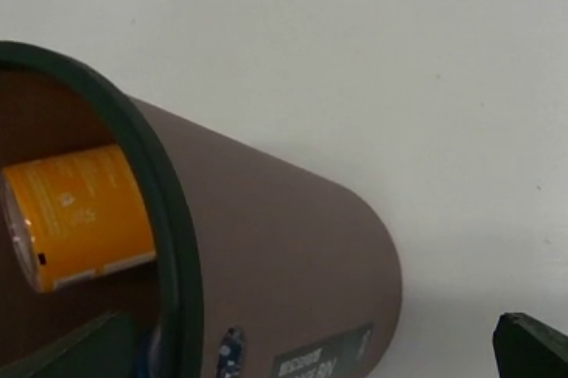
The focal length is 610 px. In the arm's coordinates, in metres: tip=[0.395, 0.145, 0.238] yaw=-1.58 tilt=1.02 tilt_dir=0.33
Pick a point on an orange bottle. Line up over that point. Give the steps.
Orange bottle: pixel (80, 223)
Where the gripper would land: (511, 301)
Offset right in the picture ~ -0.153 m
Offset up in the picture ~ 0.039 m
Picture right, in the arm's axes = (cos(yaw), sin(yaw)) = (cos(-1.58), sin(-1.58)) = (-0.009, -1.000)
Picture up, in the arm's axes = (-sin(yaw), cos(yaw)) = (1.000, -0.009)
Move = offset right * picture right + offset up * picture up = -0.153 * (-0.009, -1.000) + 0.039 * (1.000, -0.009) = (0.040, 0.153) m
Goal = tip + move = (0.395, 0.145) + (0.040, 0.153) = (0.435, 0.298) m
Distance to move = sqrt(0.040**2 + 0.153**2) = 0.158 m
Lined up before the move (within 0.02 m)? 0.158 >= 0.02, so no
